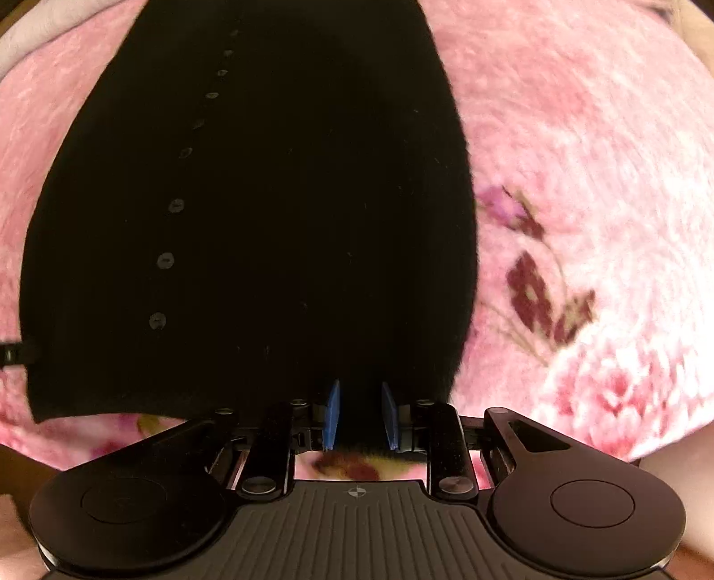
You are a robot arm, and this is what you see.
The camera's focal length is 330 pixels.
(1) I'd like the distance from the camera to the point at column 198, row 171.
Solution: approx. 22.7cm
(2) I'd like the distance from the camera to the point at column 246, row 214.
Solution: approx. 18.7cm
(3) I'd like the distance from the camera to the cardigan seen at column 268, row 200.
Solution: approx. 19.5cm
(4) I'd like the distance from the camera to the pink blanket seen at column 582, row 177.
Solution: approx. 22.4cm
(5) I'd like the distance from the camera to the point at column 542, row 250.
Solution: approx. 20.4cm
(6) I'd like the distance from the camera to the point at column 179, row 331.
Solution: approx. 16.6cm
